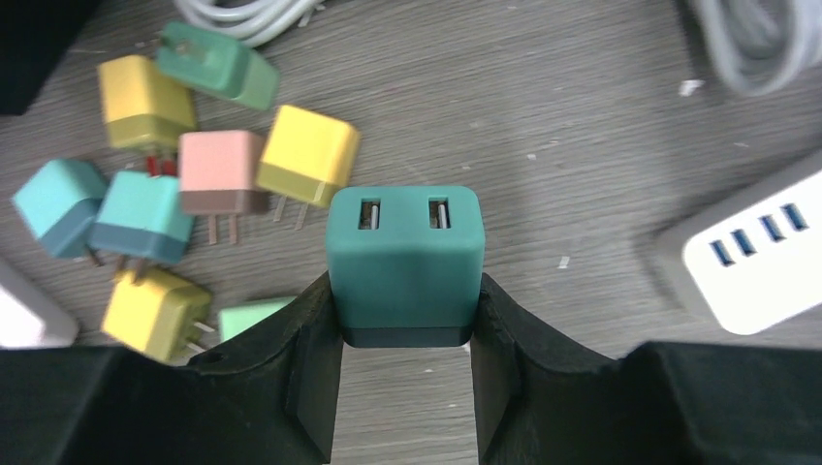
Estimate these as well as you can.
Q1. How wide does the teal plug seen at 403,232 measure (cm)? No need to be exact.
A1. 4

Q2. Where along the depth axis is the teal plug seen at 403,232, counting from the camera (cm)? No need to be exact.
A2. 11

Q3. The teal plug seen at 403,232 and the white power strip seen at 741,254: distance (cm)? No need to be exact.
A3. 16

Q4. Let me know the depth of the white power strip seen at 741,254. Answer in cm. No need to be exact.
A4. 18

